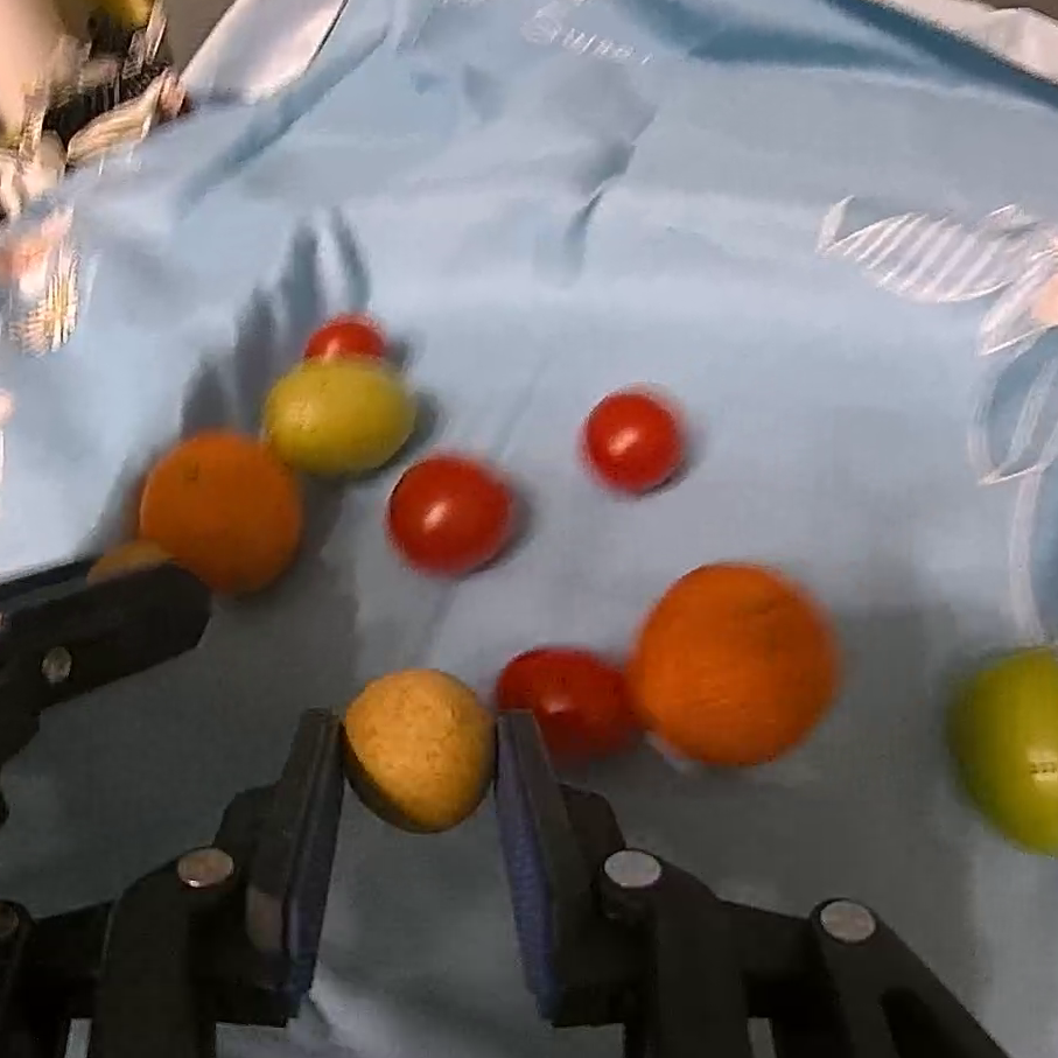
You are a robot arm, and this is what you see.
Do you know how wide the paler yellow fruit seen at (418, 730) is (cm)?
That'd be about 2.3 cm.
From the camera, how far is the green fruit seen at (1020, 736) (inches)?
Looks like 3.8 in.
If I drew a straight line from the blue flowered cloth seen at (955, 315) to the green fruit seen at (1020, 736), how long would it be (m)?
About 0.152 m apart.
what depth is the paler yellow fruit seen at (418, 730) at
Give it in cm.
Somewhere near 10.7 cm.
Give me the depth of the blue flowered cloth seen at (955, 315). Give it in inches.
Its depth is about 7.0 in.
